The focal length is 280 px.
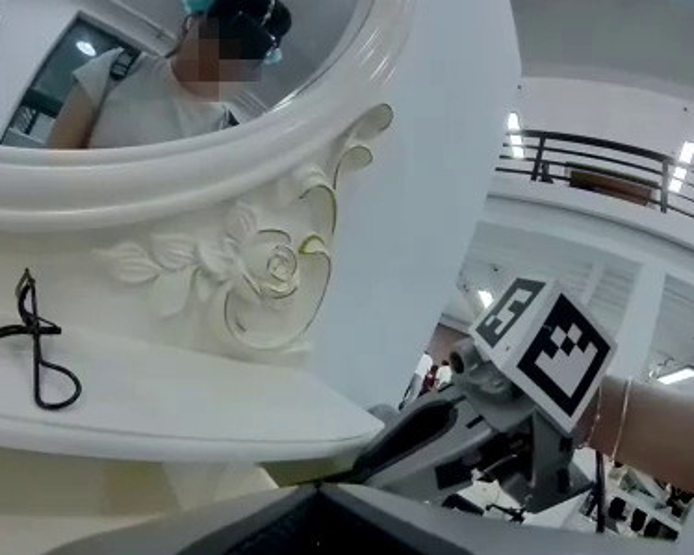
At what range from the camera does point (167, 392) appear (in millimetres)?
133

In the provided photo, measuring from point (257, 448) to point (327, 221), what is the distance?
23.1 cm

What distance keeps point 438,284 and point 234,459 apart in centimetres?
63.9

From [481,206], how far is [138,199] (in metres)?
0.842

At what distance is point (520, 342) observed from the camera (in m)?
0.138

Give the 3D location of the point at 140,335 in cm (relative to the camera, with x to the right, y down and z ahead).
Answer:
(-16.0, 3.7, 18.1)

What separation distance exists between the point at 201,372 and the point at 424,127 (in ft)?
1.604

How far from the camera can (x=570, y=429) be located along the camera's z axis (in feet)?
0.401

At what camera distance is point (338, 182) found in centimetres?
30.4

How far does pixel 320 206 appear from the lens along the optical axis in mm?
288

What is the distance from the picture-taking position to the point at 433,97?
1.532ft

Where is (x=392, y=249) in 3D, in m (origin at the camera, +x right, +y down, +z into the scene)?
(0.075, -0.047, 0.477)

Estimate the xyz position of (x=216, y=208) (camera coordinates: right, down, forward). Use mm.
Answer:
(-101, -58, 212)

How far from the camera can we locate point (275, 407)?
0.616 feet

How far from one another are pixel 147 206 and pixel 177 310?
0.274ft

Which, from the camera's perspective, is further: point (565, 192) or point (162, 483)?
point (565, 192)

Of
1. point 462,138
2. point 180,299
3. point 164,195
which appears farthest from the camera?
point 462,138

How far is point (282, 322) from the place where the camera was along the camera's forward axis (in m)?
0.282

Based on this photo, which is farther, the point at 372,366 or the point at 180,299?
the point at 372,366

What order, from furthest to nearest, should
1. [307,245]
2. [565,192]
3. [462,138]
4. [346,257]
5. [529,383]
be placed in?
1. [565,192]
2. [462,138]
3. [346,257]
4. [307,245]
5. [529,383]

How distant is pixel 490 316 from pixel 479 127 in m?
0.654

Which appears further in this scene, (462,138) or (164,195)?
(462,138)

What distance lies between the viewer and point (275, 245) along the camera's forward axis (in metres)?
0.247
